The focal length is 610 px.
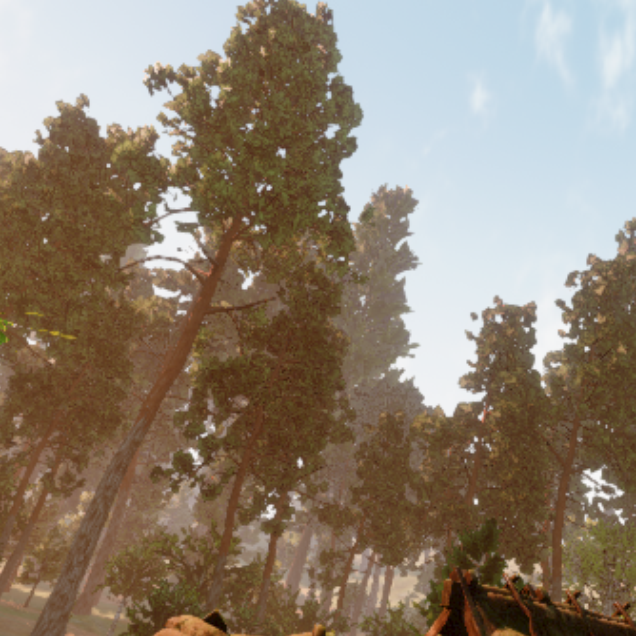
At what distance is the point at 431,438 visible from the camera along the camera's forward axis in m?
56.5

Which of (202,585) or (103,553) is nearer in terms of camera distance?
(202,585)

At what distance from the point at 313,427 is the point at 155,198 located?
20.1 meters

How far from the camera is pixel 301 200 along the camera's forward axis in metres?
44.5

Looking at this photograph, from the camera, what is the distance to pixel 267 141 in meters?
44.3

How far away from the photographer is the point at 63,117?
175 feet

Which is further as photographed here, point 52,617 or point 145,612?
point 52,617

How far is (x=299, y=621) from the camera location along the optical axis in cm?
4663

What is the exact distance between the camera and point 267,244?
149 ft

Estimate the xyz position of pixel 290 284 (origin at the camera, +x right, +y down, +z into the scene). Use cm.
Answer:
(-186, -268, 5114)

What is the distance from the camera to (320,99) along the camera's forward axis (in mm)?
50982

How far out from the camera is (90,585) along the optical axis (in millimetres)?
55234

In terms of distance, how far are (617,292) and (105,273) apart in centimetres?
4566

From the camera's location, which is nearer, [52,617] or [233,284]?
[52,617]

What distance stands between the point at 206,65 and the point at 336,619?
4596cm

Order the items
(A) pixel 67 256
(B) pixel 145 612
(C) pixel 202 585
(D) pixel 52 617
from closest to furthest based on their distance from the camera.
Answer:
(B) pixel 145 612 < (D) pixel 52 617 < (C) pixel 202 585 < (A) pixel 67 256

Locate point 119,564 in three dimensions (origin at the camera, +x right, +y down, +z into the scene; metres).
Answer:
(-14.45, 18.60, 48.32)

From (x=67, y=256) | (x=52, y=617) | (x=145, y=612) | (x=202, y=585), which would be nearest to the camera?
(x=145, y=612)

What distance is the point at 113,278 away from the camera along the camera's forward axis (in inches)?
2124

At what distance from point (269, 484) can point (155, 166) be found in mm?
24543

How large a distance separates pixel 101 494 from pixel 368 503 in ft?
71.2

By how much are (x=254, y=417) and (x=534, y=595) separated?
34363 millimetres

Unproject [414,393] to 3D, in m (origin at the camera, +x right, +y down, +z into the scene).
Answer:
(12.70, 9.67, 76.82)
